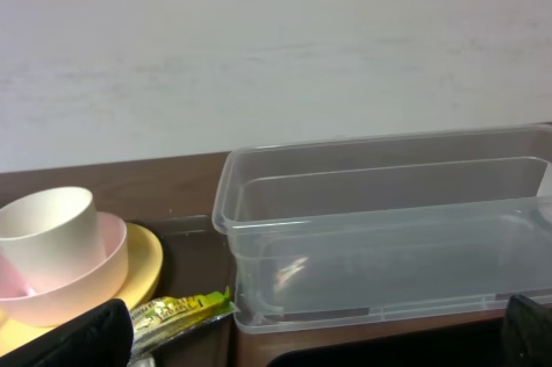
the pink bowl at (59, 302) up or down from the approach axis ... Down.
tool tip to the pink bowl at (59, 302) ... 277 millimetres.
